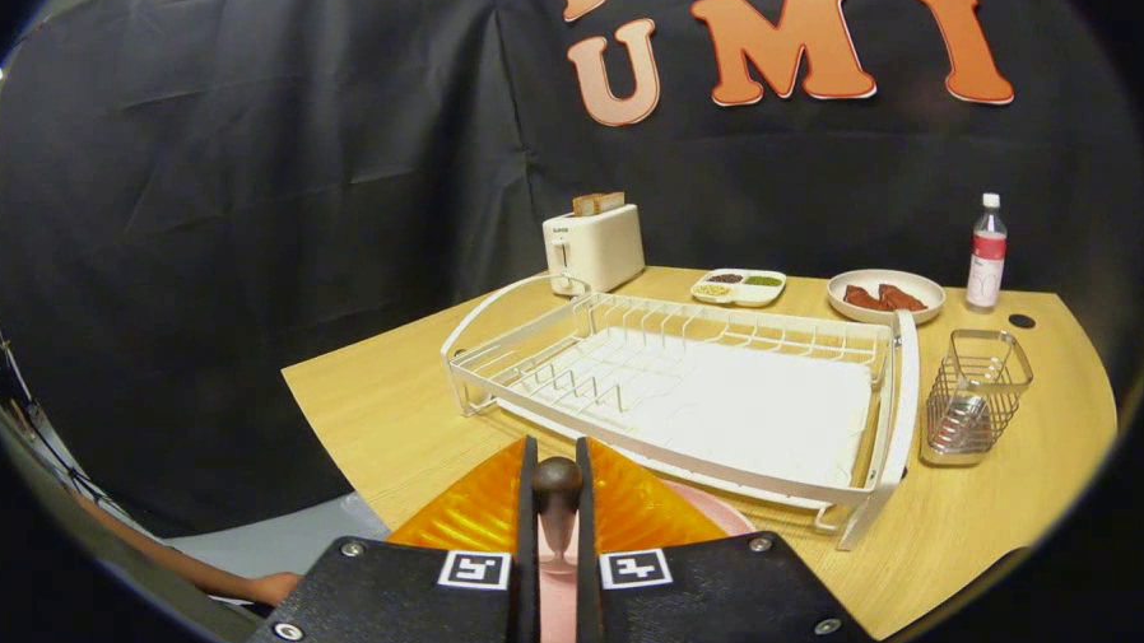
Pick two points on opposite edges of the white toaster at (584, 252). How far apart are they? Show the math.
True size ≈ 18.3 cm
Endpoints: (547, 258), (641, 243)
Size in pixels = sqrt((641 - 547)^2 + (258 - 243)^2) = 95 px
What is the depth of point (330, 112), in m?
0.830
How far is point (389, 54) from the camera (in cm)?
89.5
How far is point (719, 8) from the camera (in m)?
0.645
